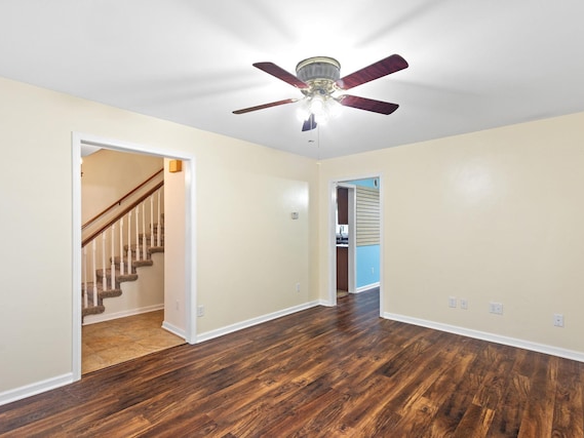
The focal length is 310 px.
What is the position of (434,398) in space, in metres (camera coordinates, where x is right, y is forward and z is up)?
(1.08, 2.39, -1.37)

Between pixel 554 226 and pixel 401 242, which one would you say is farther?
pixel 401 242

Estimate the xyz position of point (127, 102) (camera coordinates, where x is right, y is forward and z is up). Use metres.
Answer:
(-1.47, 2.73, 1.04)

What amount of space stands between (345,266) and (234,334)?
291 cm

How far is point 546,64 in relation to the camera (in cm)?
215

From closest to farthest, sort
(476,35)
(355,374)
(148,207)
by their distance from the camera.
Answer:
(476,35) < (355,374) < (148,207)

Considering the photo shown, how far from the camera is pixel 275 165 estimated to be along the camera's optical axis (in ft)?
14.6

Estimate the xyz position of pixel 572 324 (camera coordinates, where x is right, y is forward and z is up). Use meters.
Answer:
(2.74, 3.12, -1.04)

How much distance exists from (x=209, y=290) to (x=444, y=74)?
310 centimetres

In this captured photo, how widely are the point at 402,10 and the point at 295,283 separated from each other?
3.74m

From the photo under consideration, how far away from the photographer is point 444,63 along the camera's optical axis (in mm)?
2121

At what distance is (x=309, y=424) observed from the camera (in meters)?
2.08

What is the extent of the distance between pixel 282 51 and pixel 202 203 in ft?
6.72

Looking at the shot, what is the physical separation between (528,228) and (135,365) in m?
4.21

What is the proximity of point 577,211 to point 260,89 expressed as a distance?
3.26 meters

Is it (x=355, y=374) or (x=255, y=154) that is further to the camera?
(x=255, y=154)

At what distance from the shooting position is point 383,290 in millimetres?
4422

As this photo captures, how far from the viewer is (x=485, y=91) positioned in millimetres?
2589

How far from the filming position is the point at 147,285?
4.70m

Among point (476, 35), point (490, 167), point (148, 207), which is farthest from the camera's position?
point (148, 207)

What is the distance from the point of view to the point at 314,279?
5.07 metres

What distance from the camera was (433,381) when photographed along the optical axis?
265 cm

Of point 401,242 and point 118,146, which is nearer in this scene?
point 118,146
